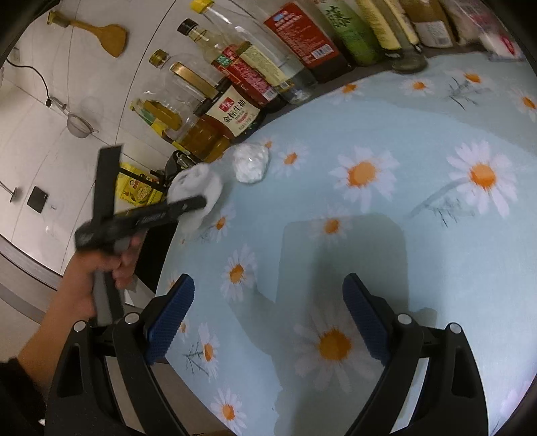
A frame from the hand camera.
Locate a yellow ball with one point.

I don't see the yellow ball anywhere in the frame.

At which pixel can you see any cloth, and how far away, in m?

<196, 180>, 0.260 m

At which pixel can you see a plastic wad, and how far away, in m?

<251, 163>, 0.240 m

